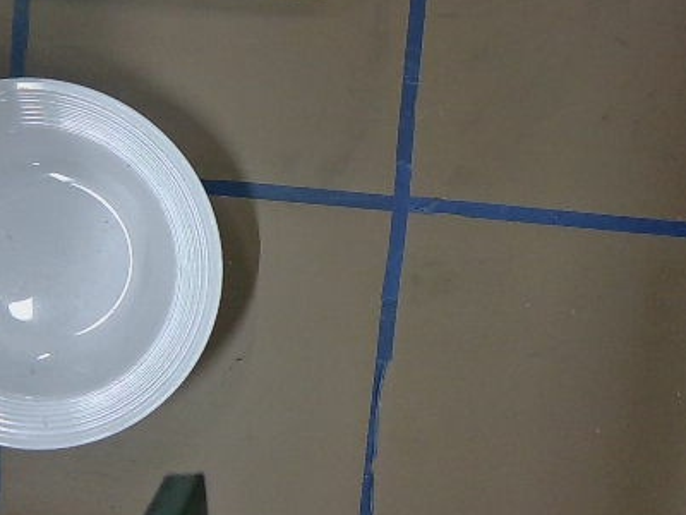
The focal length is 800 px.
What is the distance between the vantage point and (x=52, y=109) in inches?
18.70

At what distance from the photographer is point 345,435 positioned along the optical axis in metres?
0.53

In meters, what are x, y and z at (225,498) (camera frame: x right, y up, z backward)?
(-0.077, -0.158, -0.543)

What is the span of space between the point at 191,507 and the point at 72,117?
0.38 metres

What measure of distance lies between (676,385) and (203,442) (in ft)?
1.02

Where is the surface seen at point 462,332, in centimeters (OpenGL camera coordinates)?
(7.8, -4.8, -52.0)

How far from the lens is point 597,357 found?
0.52m

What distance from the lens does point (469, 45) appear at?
491mm

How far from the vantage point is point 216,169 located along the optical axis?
50.9cm

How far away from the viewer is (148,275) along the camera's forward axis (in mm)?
510

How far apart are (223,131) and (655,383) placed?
0.33 meters

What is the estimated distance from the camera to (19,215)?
51.0 cm

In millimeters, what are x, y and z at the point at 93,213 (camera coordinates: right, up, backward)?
(-156, 28, -508)

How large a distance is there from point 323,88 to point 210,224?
11.0 centimetres

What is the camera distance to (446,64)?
49.3 centimetres

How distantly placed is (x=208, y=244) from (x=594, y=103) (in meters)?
0.26

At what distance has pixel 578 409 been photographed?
0.53m

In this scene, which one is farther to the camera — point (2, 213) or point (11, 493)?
point (11, 493)

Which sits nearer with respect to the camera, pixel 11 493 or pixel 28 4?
pixel 28 4

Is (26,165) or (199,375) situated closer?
(26,165)

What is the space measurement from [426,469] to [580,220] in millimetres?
192
